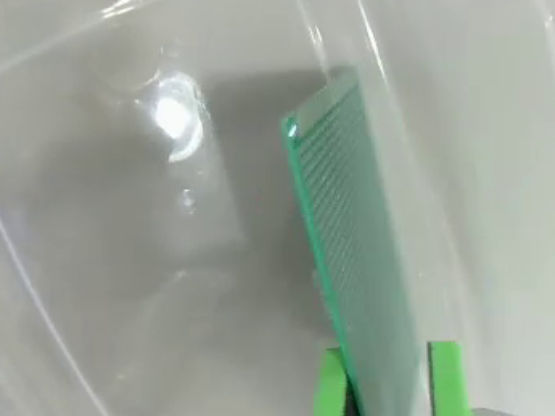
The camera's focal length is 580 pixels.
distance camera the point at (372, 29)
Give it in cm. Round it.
19 centimeters
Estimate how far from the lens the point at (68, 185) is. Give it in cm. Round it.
17 centimeters
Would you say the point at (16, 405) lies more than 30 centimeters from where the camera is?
no
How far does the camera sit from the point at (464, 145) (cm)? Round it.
19 centimeters
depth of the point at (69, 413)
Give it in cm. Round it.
19 centimeters
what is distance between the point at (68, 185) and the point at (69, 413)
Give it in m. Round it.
0.08 meters
